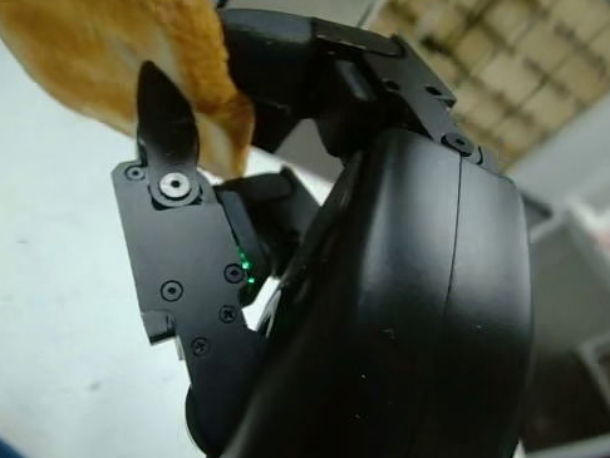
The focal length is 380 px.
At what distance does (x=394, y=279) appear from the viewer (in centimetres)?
6.3

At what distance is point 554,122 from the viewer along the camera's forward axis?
9.958 feet

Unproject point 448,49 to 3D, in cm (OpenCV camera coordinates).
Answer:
(95.1, -119.7, 259.1)

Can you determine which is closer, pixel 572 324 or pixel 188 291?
pixel 188 291

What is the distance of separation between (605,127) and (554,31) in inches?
38.27

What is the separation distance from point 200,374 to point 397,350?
0.03 metres

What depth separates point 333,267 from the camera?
0.06 metres

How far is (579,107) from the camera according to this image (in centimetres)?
294.3

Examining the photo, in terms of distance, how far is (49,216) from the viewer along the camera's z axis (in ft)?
0.94

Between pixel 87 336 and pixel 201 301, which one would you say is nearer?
pixel 201 301

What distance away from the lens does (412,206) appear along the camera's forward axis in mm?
70

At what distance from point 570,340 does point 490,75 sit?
5.775 ft

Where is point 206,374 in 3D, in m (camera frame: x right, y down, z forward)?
(-0.018, 0.026, 0.067)

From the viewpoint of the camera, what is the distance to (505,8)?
7.961 feet

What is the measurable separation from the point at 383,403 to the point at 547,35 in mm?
3218

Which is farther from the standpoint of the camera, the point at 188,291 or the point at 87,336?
the point at 87,336

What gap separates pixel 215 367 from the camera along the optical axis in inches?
2.66
